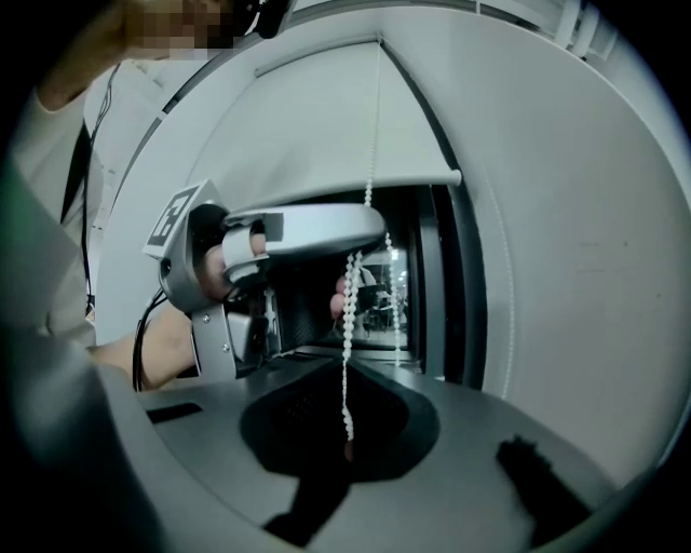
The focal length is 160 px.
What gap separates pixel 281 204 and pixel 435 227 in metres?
0.27

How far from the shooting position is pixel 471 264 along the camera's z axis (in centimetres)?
19.8

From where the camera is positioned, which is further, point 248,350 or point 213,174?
point 213,174

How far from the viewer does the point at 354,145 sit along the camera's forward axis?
0.24 m

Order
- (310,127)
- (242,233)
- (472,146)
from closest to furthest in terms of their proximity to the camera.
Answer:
(242,233), (472,146), (310,127)

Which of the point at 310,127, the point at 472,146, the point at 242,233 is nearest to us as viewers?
the point at 242,233

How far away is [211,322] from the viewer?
92 millimetres

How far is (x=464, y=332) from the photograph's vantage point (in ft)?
0.63

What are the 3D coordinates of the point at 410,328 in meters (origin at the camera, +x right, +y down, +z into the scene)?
(0.124, 0.100, 0.295)

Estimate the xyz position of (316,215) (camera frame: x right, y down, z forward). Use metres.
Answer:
(-0.017, -0.036, 0.091)

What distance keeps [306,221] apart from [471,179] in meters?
0.27

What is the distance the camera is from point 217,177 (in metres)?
0.33

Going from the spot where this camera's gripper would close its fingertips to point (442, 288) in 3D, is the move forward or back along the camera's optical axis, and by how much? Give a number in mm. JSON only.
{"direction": "forward", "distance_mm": 134}

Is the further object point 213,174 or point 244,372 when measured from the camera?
point 213,174

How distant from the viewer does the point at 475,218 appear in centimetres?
20.2

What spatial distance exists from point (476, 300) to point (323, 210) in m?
0.23

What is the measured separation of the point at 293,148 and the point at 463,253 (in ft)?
1.19

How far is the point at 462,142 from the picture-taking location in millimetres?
186

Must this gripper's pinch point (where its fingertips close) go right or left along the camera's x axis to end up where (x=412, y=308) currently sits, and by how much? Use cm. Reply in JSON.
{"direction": "right", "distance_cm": 13.4}

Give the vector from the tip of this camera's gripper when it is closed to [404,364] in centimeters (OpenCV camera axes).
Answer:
(11.1, 10.4, 15.8)

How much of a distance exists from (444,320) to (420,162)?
0.25 m

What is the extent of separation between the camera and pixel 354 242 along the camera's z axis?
97mm

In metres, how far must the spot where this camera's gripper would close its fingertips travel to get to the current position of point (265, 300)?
0.07

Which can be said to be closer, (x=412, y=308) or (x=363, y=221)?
(x=363, y=221)

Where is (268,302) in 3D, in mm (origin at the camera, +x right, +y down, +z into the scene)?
(-66, 22, 129)

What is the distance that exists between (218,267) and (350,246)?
0.291 ft

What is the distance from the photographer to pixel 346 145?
9.57 inches
